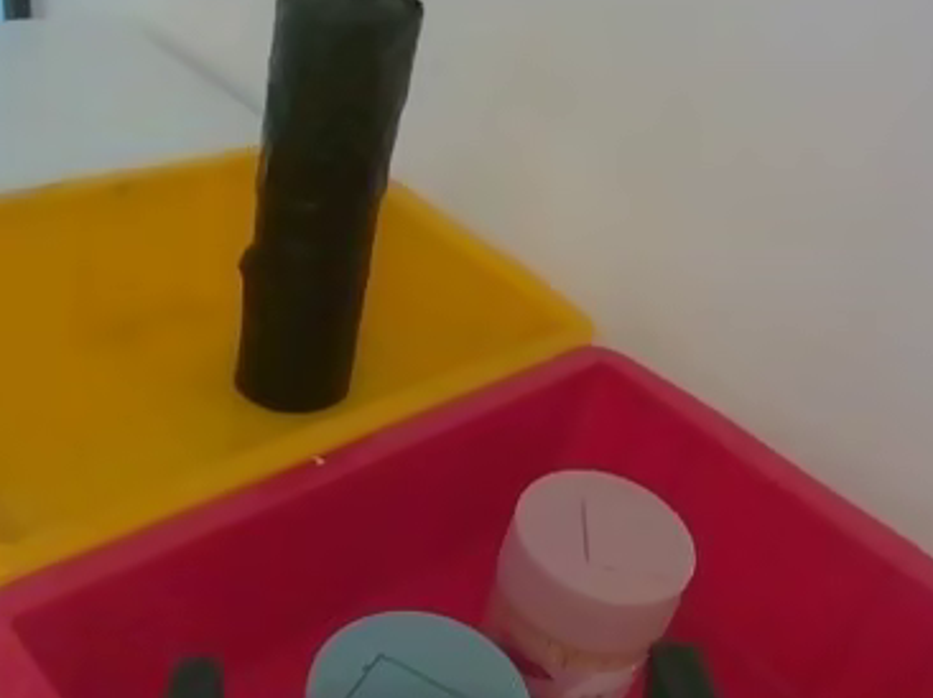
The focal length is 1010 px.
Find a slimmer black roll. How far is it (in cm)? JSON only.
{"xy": [345, 31], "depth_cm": 31.4}
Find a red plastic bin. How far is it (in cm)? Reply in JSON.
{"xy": [842, 643], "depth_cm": 32.2}
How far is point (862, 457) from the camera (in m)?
0.415
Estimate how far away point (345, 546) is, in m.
0.314
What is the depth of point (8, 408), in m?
0.387
